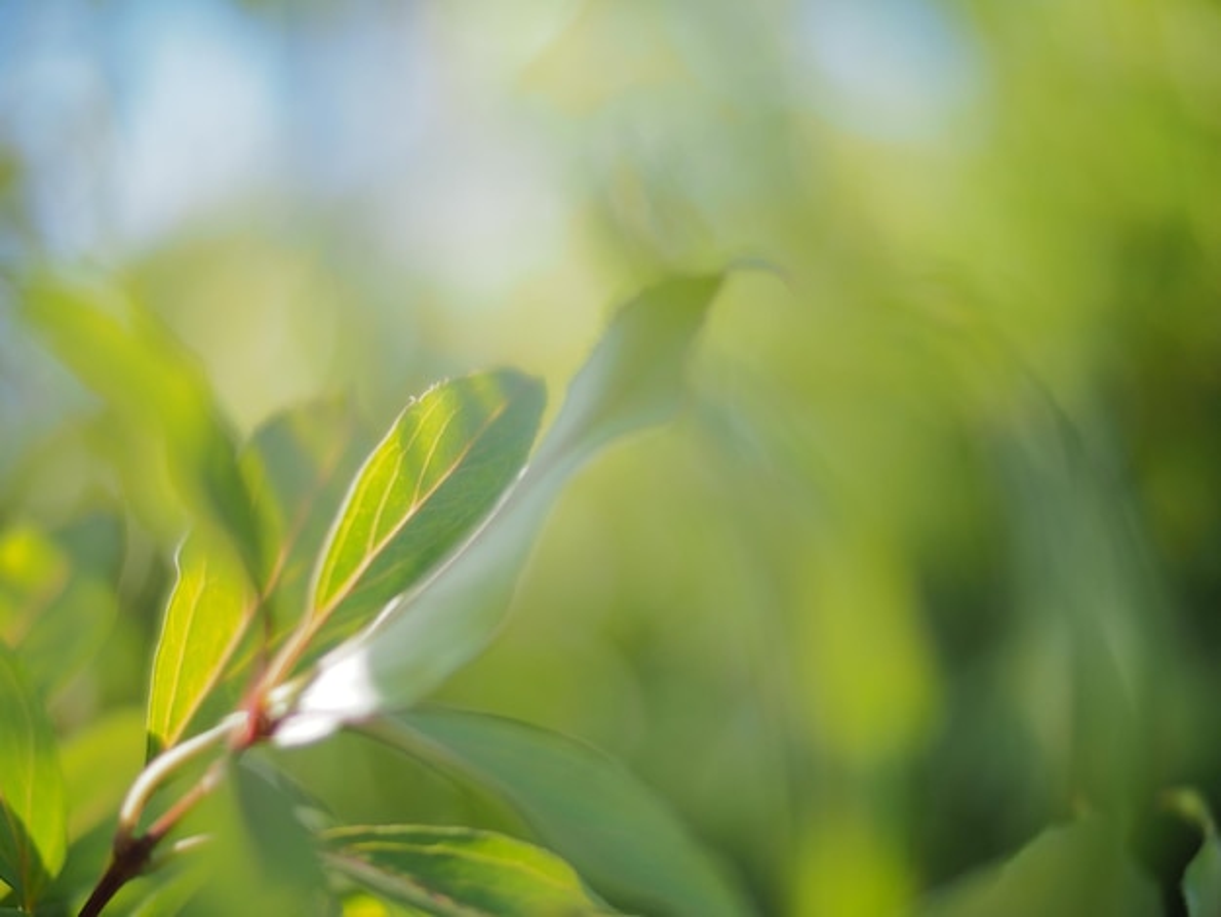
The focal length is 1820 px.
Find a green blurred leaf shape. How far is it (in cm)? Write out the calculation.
Location: (510, 533)
Endpoints: (311, 740), (716, 276)
Apparent size = √((716 - 311)² + (740 - 276)²) = 616 px
Real size ≈ 5.7 cm
Depth = focal length × real size / apparent size = 1820 × 5.7 / 616 = 16.8 cm
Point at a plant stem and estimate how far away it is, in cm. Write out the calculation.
Location: (166, 771)
Endpoints: (116, 834), (242, 715)
Apparent size = √((242 - 116)² + (834 - 715)²) = 173 px
Real size ≈ 1.5 cm
Depth = focal length × real size / apparent size = 1820 × 1.5 / 173 = 15.8 cm
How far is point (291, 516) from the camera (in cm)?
18.5
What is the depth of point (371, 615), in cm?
17.2
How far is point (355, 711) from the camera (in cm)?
16.1
